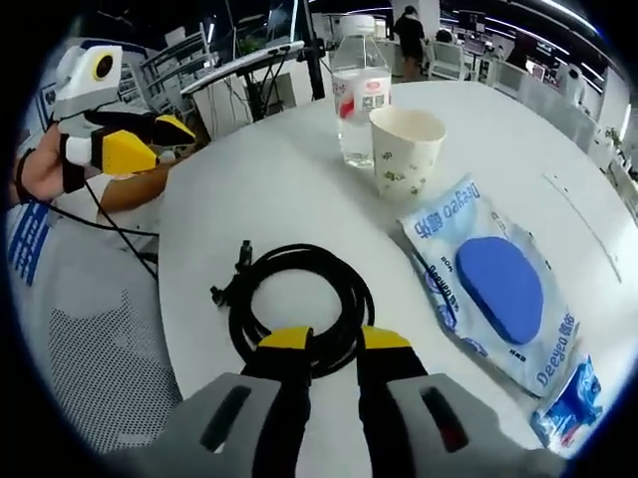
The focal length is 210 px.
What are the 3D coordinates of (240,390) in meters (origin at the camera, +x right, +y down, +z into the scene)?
(-0.030, 0.053, 0.051)

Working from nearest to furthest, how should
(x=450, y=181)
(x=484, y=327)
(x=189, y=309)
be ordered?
(x=484, y=327), (x=189, y=309), (x=450, y=181)

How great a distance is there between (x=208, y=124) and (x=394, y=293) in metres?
1.799

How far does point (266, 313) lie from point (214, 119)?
5.681 feet

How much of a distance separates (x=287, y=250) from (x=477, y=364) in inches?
7.11

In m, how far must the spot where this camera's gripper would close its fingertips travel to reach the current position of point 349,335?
0.013

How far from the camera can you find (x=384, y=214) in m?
0.195

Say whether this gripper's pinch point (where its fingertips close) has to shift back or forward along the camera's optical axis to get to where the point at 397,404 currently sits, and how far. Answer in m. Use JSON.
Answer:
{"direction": "back", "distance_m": 0.090}

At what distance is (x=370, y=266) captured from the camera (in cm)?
16.6

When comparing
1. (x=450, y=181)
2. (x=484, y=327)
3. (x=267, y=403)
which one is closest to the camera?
(x=267, y=403)

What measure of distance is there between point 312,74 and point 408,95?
0.275m

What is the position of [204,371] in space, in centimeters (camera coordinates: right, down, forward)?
(-10.2, 11.4, 12.2)

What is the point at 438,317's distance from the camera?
0.435ft

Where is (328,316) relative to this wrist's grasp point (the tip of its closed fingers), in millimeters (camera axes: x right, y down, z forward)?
(-11, 6, 18)

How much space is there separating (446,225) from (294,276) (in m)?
0.138

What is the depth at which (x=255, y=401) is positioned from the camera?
1.88 inches

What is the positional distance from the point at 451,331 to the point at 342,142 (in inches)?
8.73

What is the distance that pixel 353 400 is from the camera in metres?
0.107

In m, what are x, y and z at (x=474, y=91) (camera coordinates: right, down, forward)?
(0.509, -0.498, 0.473)

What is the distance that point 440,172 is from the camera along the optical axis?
0.732 feet

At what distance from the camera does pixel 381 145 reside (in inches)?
6.24

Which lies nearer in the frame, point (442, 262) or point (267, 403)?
point (267, 403)

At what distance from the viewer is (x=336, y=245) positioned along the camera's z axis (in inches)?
7.15

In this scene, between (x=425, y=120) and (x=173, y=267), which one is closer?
(x=425, y=120)

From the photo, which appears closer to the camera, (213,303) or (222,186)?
(213,303)

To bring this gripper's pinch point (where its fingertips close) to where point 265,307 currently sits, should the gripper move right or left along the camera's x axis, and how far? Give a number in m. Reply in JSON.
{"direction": "left", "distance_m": 0.061}

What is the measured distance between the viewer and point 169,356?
0.419ft
